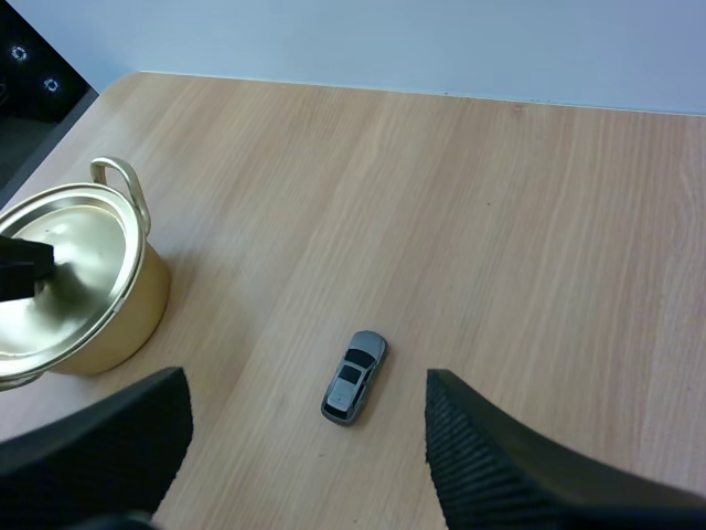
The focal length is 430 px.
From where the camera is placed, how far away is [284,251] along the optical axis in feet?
1.255

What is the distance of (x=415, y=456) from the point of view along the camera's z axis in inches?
10.87

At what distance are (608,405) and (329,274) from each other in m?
0.219

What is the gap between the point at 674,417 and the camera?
25.0cm

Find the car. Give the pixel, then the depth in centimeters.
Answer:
(354, 378), 28.8 centimeters

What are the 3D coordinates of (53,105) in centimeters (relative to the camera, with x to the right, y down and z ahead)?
(-139.4, -75.6, 195.1)

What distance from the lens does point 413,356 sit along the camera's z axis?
1.011 feet

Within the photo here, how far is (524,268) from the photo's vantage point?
1.044 ft

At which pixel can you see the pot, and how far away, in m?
[78, 293], 0.321 m

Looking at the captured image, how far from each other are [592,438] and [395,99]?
1.142 feet

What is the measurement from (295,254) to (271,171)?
108 mm

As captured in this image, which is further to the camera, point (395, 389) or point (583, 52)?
point (583, 52)

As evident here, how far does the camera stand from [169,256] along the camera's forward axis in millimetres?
414

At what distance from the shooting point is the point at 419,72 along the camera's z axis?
415mm

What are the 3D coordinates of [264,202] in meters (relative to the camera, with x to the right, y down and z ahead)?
(-0.089, -0.065, 0.416)

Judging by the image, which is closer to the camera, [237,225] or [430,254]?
[430,254]

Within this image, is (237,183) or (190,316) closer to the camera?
(190,316)

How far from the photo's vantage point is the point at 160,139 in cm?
50.8

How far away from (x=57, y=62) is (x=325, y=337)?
2.294 meters
